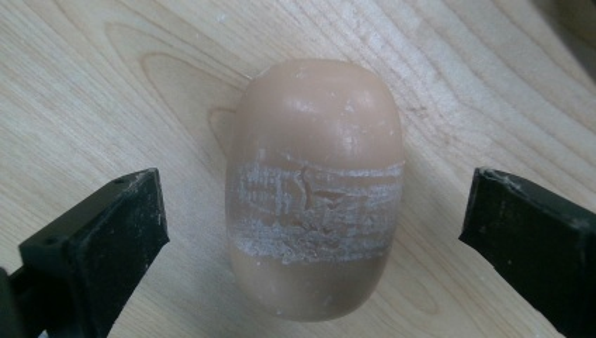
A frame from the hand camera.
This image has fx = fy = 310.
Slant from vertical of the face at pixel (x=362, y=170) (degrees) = 77
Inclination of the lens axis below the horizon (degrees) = 76
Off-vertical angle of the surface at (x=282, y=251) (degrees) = 82
